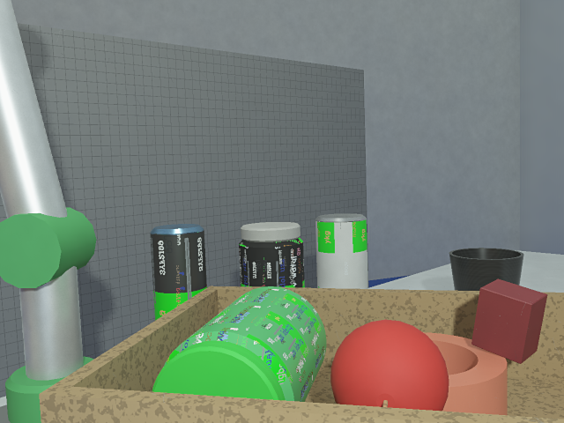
Give me the depth of the block near 508,320.

0.394 m

camera to the spot at pixel 0,377 distance pls

0.818 m

For this image, determine the depth of the can near 341,251.

0.705 m

The spot at pixel 8,42 — depth?

0.422 m

What's the range from the camera to the spot at pixel 387,370?

0.303 m

What's the distance to the spot at pixel 327,251 from the camera position?

0.712 m

